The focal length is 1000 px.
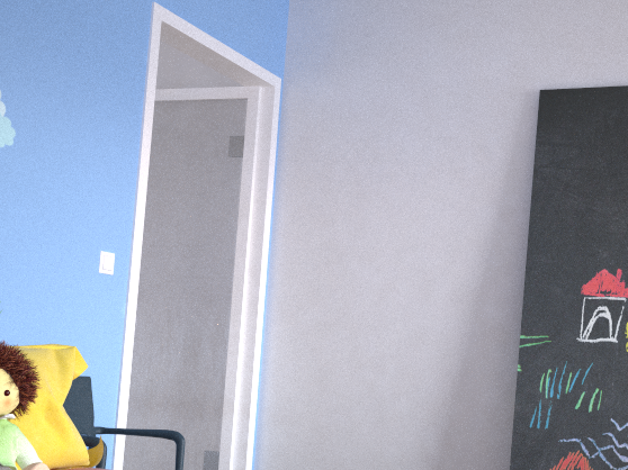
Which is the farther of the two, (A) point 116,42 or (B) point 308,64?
(B) point 308,64

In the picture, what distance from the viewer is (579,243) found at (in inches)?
159

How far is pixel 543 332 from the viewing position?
402cm

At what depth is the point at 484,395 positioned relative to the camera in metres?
4.24

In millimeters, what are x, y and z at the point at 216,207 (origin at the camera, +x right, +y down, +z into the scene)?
(-464, -130, 4843)

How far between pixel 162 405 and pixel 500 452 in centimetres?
165

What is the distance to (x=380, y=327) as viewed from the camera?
450 centimetres

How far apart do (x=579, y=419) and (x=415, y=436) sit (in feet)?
2.57

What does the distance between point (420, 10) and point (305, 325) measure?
1558 mm

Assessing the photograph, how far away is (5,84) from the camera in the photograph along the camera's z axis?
3.28 metres

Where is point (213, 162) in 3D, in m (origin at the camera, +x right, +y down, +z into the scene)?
(-0.48, -0.35, 4.89)

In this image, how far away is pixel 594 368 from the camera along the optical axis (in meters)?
3.90

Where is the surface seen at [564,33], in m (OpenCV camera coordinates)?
(1.09, -0.88, 4.31)

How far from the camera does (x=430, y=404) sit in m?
4.34

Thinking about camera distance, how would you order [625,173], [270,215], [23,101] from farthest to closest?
1. [270,215]
2. [625,173]
3. [23,101]

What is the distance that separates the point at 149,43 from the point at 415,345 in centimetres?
171

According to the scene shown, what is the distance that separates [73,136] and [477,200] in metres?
1.77

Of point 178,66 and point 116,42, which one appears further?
point 178,66

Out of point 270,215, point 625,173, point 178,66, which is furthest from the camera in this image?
point 178,66

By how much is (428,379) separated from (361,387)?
322mm

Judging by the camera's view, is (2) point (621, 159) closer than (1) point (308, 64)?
Yes

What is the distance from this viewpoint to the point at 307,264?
4713mm

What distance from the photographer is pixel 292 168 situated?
4.83 meters
